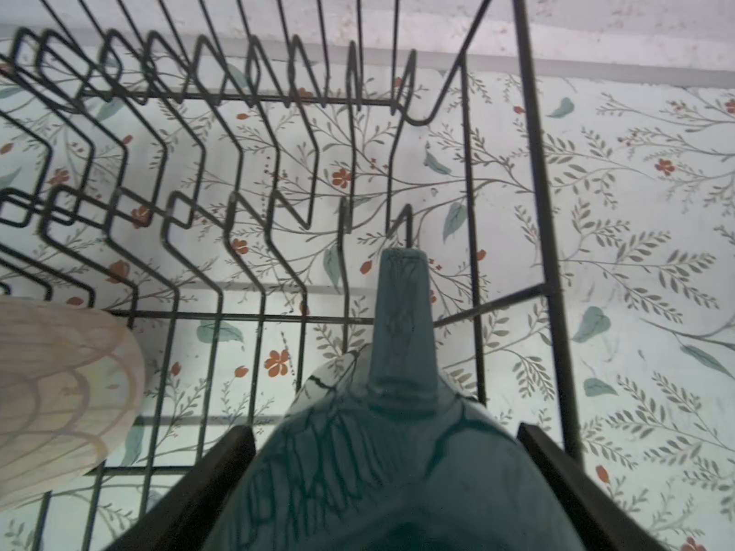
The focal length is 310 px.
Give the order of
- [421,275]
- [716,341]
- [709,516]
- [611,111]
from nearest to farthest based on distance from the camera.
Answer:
[421,275] → [709,516] → [716,341] → [611,111]

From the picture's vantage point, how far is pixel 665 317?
8.17 inches

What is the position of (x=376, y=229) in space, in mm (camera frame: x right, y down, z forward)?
(8, -32, 226)

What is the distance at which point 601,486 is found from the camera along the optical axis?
0.187 m

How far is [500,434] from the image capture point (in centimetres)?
6.7

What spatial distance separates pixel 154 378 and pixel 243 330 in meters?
0.061

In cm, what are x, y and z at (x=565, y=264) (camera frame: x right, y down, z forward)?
(14.6, -0.8, 21.7)

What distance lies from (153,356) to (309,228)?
12.8 centimetres

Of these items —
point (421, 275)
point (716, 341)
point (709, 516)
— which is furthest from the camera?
point (716, 341)

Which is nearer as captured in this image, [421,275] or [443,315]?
[421,275]

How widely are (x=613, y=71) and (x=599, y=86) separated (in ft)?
0.123

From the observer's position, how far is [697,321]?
206 millimetres

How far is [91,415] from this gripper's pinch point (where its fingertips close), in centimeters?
13.6

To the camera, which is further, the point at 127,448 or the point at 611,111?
the point at 611,111

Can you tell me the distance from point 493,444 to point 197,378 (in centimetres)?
19.9

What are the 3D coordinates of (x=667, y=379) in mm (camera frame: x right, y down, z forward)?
(205, 67, 199)

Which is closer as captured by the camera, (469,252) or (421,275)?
(421,275)

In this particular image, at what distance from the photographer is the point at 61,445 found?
0.135m

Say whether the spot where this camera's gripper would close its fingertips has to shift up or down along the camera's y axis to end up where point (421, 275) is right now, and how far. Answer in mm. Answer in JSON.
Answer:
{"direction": "up", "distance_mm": 48}

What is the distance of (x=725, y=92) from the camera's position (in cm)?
24.7

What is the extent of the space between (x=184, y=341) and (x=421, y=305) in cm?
18.9

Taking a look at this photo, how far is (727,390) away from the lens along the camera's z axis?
196mm

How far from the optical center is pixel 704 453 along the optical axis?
18.9 centimetres

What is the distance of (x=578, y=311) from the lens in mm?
210

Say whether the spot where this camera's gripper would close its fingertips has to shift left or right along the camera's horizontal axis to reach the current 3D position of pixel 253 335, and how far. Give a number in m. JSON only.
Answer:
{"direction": "left", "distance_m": 0.080}

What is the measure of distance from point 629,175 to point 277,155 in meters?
0.278

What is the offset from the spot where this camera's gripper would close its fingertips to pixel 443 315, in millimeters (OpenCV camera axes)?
(48, -22, 116)
